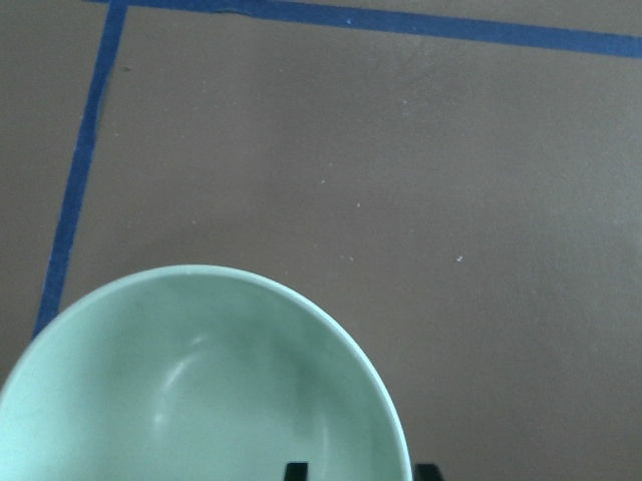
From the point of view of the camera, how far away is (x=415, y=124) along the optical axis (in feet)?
0.71

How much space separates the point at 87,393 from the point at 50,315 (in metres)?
0.06

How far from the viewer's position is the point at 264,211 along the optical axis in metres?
0.22

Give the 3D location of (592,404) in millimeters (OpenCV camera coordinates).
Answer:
(113, 69, 193)

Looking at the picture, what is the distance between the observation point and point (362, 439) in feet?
0.62

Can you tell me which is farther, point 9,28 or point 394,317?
point 9,28

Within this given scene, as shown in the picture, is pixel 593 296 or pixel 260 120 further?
pixel 260 120

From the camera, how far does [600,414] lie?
193 mm

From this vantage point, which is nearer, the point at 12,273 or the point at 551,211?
the point at 551,211

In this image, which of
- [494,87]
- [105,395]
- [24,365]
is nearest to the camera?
[24,365]

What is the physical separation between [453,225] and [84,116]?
0.19m

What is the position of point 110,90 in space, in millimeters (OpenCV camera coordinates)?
(-109, -76, 238)

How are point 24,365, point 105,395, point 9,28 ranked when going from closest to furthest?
point 24,365
point 105,395
point 9,28

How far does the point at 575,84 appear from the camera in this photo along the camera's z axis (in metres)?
0.21

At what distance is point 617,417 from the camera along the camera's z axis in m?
0.19

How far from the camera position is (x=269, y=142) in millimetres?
224

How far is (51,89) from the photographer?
9.53 inches

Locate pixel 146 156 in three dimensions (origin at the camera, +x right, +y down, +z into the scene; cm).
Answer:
(-8.7, -4.1, 23.1)

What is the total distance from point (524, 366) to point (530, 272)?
4.1 centimetres

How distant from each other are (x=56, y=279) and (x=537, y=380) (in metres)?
0.23

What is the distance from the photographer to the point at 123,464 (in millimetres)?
192

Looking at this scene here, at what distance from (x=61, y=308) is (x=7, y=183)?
7.2cm

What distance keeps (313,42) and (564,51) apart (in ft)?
0.39
